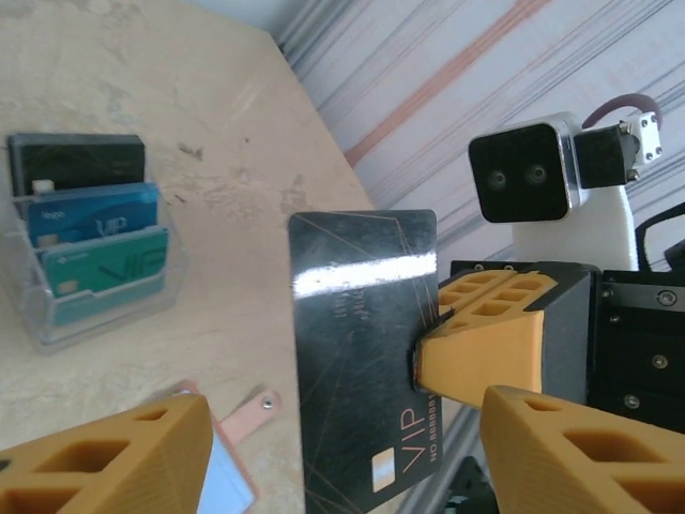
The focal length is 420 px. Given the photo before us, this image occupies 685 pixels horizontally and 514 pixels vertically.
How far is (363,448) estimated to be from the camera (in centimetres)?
11.8

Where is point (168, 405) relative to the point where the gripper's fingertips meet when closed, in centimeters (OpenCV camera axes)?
(-3.5, -0.4, -1.0)

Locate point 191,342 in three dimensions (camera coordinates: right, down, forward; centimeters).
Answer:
(-12.3, 7.3, 34.8)

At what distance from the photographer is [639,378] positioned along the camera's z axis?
15.0 cm

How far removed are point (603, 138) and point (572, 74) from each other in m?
0.53

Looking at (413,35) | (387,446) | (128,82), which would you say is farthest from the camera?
(413,35)

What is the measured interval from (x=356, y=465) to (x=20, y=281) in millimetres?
260

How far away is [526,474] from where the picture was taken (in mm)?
70

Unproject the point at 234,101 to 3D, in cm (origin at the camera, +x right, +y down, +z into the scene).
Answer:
(-14.2, -21.1, 57.2)

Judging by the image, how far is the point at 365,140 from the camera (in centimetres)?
77.5

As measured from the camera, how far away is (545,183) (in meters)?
0.17

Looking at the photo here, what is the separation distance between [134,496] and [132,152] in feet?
1.00

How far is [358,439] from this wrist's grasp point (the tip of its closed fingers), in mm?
29

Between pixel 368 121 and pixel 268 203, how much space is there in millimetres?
342

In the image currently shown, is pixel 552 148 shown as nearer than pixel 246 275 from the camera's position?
Yes

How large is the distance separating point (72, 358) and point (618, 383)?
313 millimetres

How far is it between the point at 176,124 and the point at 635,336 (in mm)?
463

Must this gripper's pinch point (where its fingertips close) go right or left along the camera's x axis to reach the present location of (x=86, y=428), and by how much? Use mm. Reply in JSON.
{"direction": "left", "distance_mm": 46}

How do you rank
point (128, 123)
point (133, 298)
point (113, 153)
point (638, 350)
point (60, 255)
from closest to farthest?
point (638, 350) → point (60, 255) → point (113, 153) → point (133, 298) → point (128, 123)

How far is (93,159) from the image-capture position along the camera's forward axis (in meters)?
0.29

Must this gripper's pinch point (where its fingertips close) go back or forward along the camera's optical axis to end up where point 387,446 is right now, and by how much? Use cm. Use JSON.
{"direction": "forward", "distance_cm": 2.9}

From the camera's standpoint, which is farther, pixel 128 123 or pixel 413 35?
pixel 413 35

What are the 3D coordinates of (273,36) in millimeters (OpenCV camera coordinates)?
(-129, -434, 827)

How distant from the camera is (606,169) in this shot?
16.4 centimetres

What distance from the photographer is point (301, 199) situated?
1.856ft

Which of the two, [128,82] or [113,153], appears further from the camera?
[128,82]

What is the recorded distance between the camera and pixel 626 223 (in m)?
0.17
